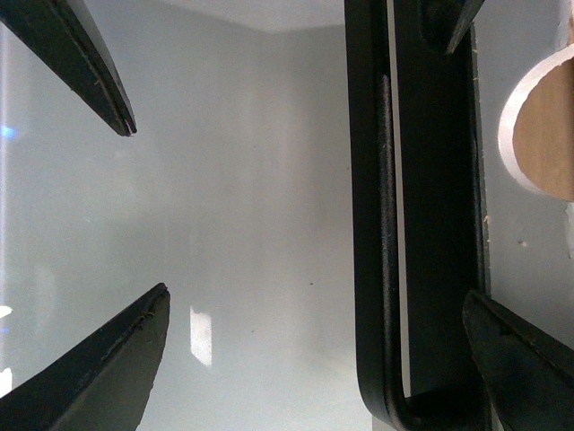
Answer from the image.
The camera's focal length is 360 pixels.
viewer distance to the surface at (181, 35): 9 inches
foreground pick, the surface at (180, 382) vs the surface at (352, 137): the surface at (352, 137)
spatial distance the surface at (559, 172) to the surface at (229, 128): 9 inches
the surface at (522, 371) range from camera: 3 inches
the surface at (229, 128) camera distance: 10 inches
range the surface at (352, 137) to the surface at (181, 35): 8 inches
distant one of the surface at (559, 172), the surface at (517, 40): the surface at (559, 172)
